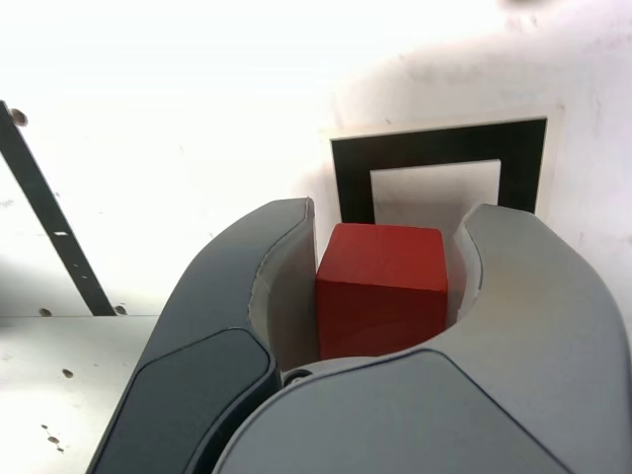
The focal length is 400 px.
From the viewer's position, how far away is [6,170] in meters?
0.230

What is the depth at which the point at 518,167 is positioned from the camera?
0.188 metres

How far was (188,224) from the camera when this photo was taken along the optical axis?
0.230m

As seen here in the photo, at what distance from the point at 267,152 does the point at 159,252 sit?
0.326 feet

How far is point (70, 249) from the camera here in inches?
9.99

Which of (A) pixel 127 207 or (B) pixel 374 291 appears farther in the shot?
(A) pixel 127 207

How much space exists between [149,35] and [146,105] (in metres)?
0.033

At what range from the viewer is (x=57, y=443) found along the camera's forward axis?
0.386 metres

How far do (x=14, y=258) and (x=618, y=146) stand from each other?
35.7 cm

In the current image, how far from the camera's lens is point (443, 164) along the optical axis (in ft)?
0.631

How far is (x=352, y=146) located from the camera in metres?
0.194

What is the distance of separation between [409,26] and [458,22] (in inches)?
0.77

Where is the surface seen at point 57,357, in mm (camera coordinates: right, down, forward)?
(-209, 97, 314)

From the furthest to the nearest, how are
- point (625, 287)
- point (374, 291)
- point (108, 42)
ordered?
point (625, 287) > point (108, 42) > point (374, 291)

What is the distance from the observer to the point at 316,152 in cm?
19.8

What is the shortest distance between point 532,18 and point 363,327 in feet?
0.460

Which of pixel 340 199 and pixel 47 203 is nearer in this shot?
pixel 340 199

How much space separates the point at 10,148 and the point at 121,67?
9.1 cm

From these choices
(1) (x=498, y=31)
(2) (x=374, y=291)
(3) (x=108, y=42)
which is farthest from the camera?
(3) (x=108, y=42)

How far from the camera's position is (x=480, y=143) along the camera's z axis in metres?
0.184

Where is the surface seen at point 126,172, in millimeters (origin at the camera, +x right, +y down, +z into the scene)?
(-106, -36, 219)

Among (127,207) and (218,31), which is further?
(127,207)

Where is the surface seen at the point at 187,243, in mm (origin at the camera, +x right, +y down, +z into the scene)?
(-77, 4, 238)
